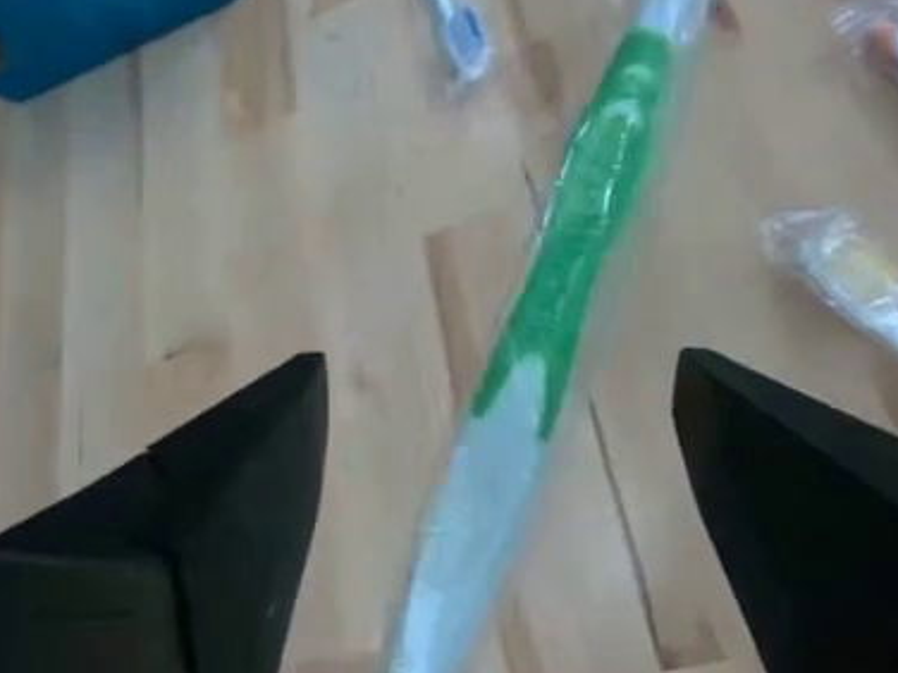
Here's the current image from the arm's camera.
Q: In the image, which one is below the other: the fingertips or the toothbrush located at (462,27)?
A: the fingertips
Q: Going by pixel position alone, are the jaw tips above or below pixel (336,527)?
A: above
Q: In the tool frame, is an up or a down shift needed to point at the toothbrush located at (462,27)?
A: up
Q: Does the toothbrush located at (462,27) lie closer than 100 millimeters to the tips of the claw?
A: nope
